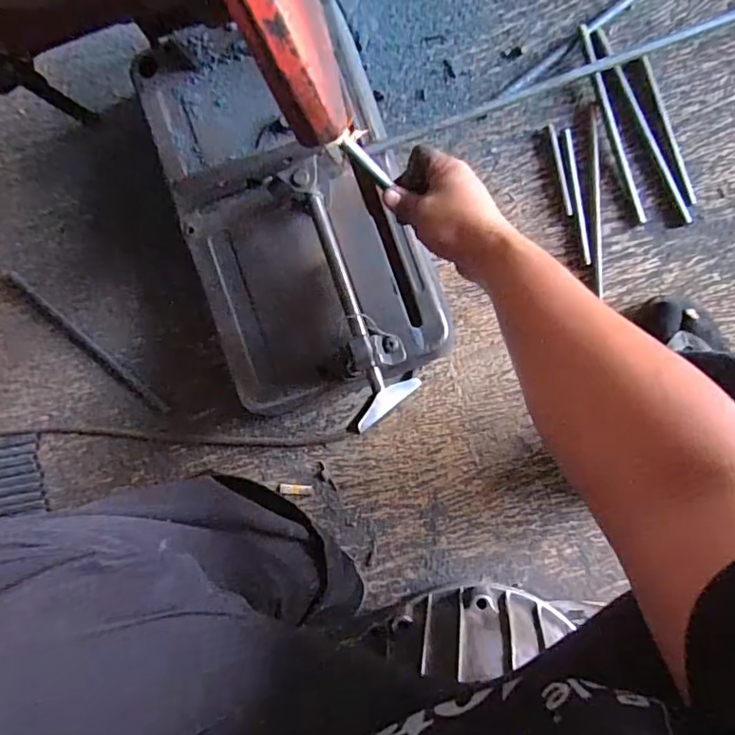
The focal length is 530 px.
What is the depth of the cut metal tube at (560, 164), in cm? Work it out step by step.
Edge pixels: (549, 123), (570, 218)
Real size ≈ 11.7 cm
Size in pixels = √((570 - 549)² + (218 - 123)²) = 97 px
Depth = focal length · real size / size in pixels = 530 · 11.7 / 97 = 63.9 cm
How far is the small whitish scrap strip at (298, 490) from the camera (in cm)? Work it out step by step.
Edge pixels: (278, 489), (313, 491)
Real size ≈ 4.4 cm
Size in pixels = √((313 - 278)² + (491 - 489)²) = 35 px
Depth = focal length · real size / size in pixels = 530 · 4.4 / 35 = 66.6 cm
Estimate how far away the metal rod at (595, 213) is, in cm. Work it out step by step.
Edge pixels: (593, 106), (598, 295)
Real size ≈ 22.8 cm
Size in pixels = √((598 - 593)² + (295 - 106)²) = 189 px
Depth = focal length · real size / size in pixels = 530 · 22.8 / 189 = 63.9 cm
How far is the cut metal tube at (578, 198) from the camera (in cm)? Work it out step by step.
Edge pixels: (565, 129), (587, 265)
Real size ≈ 16.6 cm
Size in pixels = √((587 - 565)² + (265 - 129)²) = 138 px
Depth = focal length · real size / size in pixels = 530 · 16.6 / 138 = 63.8 cm
